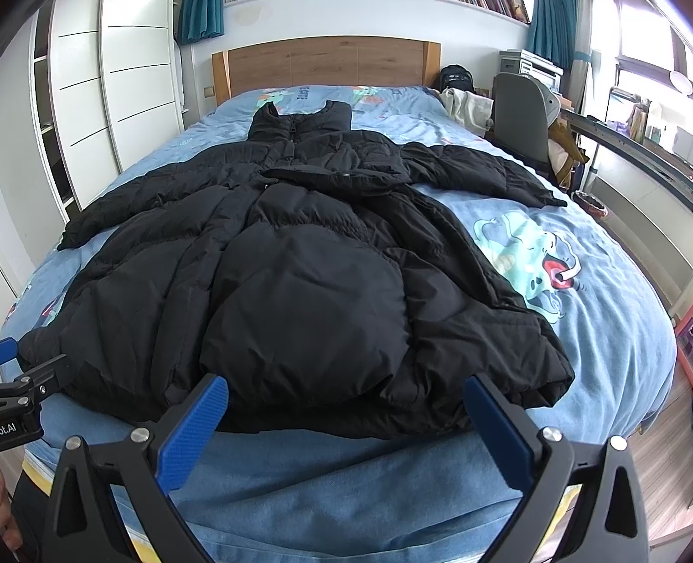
| the spot at pixel (152, 436) z distance from camera | 0.060 m |
| viewer distance to the spot at pixel (503, 279) | 0.239 m |
| distance from camera to the spot at pixel (567, 233) | 0.378 m |
